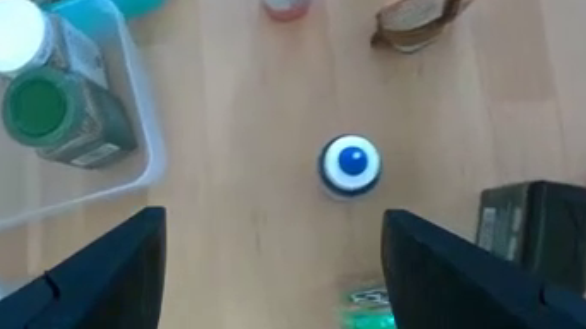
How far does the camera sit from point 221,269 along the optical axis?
15.06 inches

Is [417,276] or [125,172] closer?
[417,276]

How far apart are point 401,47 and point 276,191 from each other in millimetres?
129

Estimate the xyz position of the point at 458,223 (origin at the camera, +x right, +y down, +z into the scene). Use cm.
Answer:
(10.6, 3.8, 38.2)

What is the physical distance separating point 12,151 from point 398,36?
0.288 metres

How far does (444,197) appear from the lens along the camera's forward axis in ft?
1.258

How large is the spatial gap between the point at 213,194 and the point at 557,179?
8.91 inches

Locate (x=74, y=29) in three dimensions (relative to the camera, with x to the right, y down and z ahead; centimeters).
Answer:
(-14.4, -8.8, 34.5)

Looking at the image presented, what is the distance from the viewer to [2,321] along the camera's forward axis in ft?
0.195

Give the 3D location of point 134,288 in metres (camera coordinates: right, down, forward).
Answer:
(-0.023, 0.018, 0.080)

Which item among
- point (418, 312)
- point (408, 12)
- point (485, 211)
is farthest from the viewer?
point (485, 211)

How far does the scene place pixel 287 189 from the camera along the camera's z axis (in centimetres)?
38.7

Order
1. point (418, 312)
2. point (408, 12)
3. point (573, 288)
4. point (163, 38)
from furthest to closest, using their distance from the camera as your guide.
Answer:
point (163, 38), point (408, 12), point (573, 288), point (418, 312)

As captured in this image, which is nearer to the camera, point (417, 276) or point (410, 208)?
point (417, 276)

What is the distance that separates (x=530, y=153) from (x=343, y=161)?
0.530 ft

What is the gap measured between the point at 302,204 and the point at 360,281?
63 millimetres

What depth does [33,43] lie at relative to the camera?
0.944 ft

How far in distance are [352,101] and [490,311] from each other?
324 mm

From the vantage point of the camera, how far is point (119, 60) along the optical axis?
39.5 centimetres

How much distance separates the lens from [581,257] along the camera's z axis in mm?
297

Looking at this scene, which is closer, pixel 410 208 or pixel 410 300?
pixel 410 300

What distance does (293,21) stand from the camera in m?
0.399

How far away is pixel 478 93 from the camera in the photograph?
1.278ft
